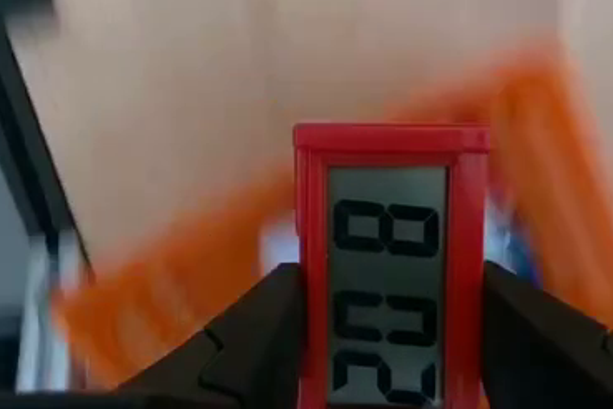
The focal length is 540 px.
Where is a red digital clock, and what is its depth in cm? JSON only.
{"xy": [391, 178], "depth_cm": 9.2}
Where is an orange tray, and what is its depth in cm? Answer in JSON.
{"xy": [505, 97], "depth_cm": 19.3}
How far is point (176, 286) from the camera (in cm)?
21.2
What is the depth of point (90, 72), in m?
0.191
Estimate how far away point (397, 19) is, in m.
0.187
